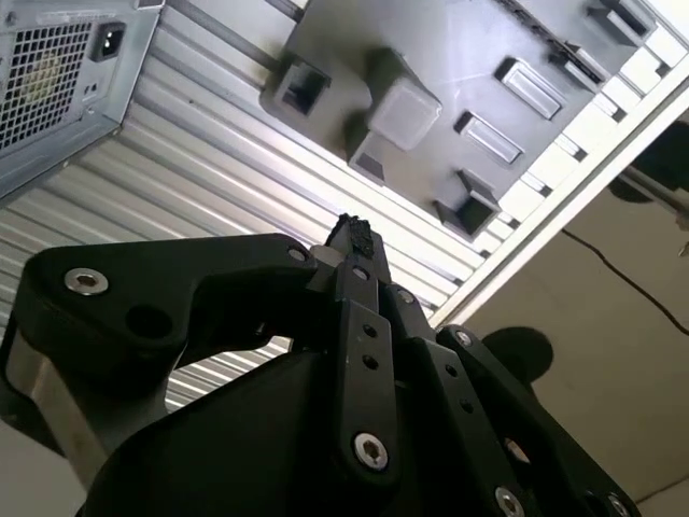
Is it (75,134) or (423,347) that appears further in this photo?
(75,134)

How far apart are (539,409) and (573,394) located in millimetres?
1935

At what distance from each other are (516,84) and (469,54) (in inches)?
1.63

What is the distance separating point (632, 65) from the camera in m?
0.320

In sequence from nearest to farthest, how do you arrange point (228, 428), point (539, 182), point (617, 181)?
point (228, 428)
point (539, 182)
point (617, 181)

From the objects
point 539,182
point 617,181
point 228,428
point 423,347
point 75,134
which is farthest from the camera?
point 617,181

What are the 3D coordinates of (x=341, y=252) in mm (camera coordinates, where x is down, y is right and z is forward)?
(-2, 0, 142)

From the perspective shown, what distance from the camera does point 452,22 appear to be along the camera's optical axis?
0.299 metres

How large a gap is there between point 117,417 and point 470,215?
0.338 meters

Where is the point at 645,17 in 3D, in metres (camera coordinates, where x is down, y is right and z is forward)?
(-0.158, 0.198, 0.277)

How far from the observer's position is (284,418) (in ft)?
0.228

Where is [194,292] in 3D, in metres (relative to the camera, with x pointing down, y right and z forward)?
(0.007, -0.028, 0.080)

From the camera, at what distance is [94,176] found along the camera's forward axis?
0.369 metres

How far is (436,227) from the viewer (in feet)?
1.313

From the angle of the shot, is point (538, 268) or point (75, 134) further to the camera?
point (538, 268)

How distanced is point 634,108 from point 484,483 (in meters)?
0.378

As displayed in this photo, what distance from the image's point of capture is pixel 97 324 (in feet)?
0.206

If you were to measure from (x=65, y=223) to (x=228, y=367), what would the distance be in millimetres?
231

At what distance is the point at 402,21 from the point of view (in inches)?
11.77

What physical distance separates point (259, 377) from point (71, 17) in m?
0.216

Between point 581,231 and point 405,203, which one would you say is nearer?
point 405,203

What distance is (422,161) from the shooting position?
35.5 cm

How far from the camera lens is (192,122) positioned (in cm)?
34.5
